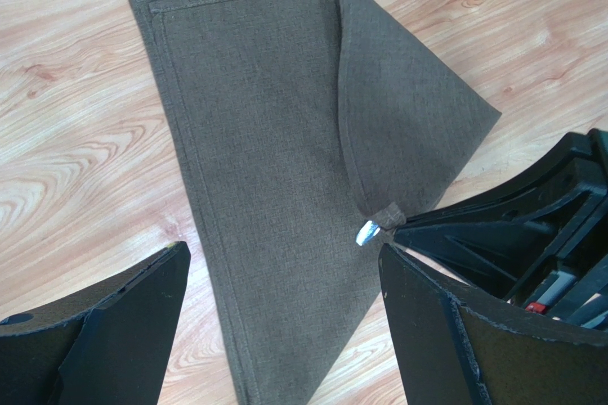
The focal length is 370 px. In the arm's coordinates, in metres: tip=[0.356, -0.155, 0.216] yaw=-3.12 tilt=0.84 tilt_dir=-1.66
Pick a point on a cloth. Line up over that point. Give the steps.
Cloth: pixel (329, 122)
Spot straight below the gripper: (258, 216)
Offset right in the image ≈ 0.067 m
Offset up in the image ≈ 0.092 m
Image right, in the arm's axes = (cos(yaw), sin(yaw)) = (cos(-3.12), sin(-3.12)) = (-1.000, -0.022)
Image up, in the arm's axes = (-sin(yaw), cos(yaw)) = (0.022, -1.000)
Move = offset right × image right + offset up × image up = 0.067 × (-1.000, -0.022) + 0.092 × (0.022, -1.000) = (-0.065, -0.093) m
New position = tip + move = (0.356, -0.155) + (-0.065, -0.093) = (0.291, -0.248) m
Length of the move = √((-0.065)² + (-0.093)²) = 0.113 m
Lined up already (within 0.02 m)? 0.113 ≥ 0.02, so no
